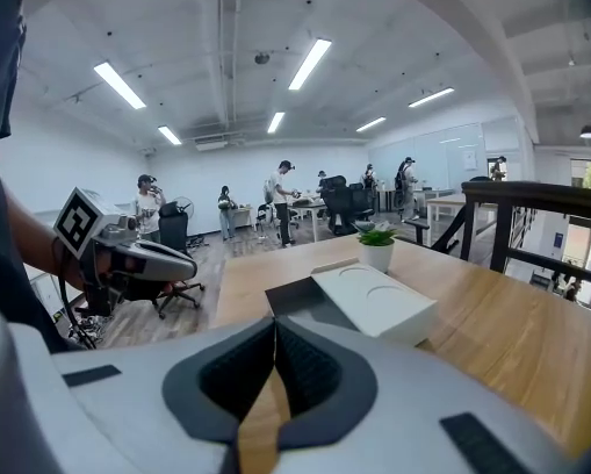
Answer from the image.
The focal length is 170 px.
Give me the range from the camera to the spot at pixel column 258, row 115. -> 4.25 m
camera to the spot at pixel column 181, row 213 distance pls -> 1.72 m
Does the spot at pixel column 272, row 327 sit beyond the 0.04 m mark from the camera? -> yes
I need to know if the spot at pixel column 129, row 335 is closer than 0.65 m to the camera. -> no
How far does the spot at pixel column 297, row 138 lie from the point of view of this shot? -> 5.21 m
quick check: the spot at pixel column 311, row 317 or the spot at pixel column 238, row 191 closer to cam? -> the spot at pixel column 311, row 317
